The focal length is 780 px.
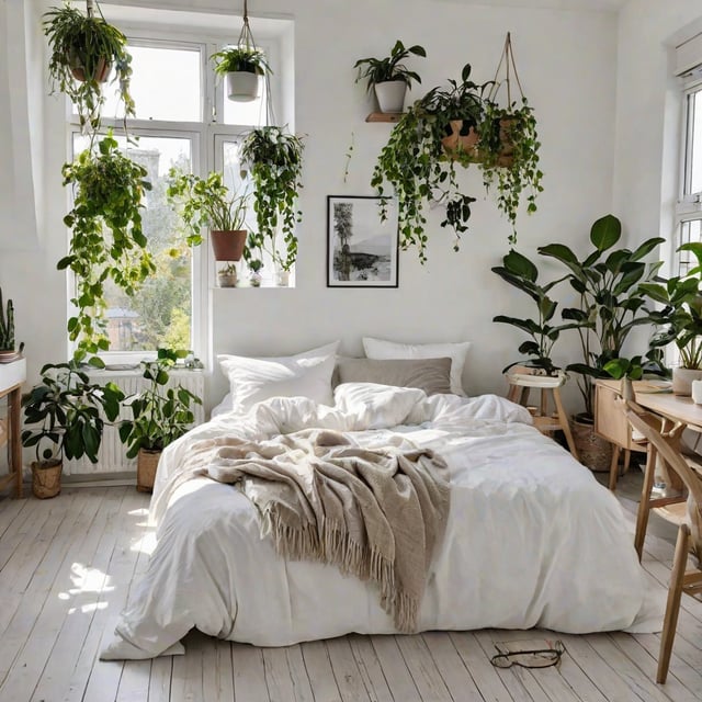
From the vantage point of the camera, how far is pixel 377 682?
8.48ft

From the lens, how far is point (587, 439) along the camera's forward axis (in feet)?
16.4

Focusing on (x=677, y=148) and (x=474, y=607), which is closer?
(x=474, y=607)

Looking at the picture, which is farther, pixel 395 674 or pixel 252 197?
pixel 252 197

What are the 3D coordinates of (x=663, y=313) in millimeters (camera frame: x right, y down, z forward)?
(1788, -217, 4441)

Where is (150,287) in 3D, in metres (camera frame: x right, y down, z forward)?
(-1.30, -0.41, 5.04)

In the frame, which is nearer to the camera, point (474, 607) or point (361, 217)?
point (474, 607)

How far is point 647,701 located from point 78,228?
3.40 m

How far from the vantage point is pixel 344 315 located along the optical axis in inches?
197

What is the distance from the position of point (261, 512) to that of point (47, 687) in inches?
34.9

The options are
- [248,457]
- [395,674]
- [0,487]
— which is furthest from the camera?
[0,487]

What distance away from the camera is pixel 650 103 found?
15.8 ft

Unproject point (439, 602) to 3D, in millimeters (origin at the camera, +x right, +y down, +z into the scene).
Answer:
(328, 936, 2881)

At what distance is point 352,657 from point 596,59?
165 inches

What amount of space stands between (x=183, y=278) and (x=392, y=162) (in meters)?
1.55

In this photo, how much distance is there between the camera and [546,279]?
5.21 m

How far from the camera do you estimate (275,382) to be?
441 cm

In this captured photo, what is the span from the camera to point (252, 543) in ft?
9.09

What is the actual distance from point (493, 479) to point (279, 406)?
1267 millimetres

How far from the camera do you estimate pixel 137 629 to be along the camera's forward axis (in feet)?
8.83

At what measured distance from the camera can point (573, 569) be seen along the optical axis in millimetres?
2928

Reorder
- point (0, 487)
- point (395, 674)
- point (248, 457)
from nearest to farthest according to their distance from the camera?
point (395, 674) < point (248, 457) < point (0, 487)

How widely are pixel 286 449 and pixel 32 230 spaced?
222 centimetres
